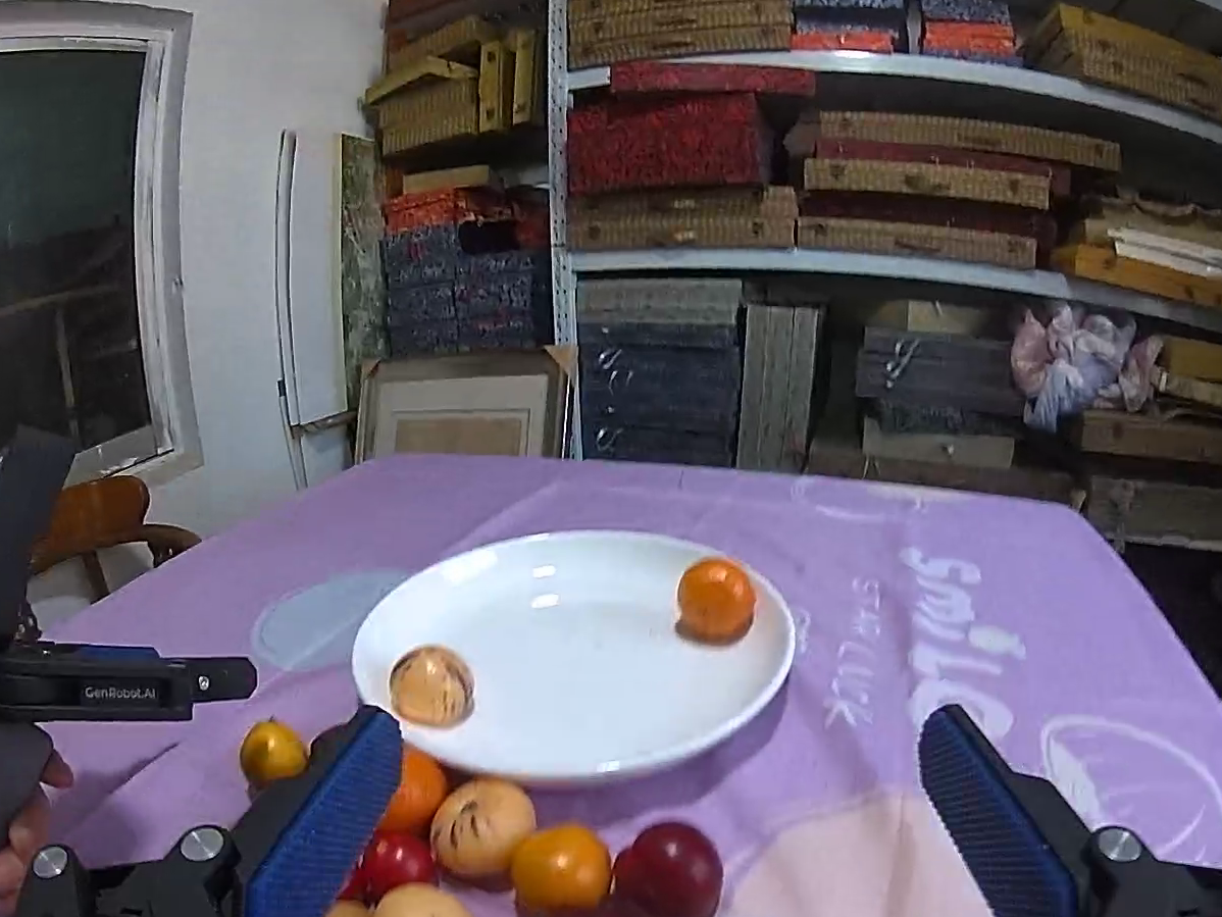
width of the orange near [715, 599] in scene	4.8 cm.
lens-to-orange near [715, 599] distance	37.3 cm.
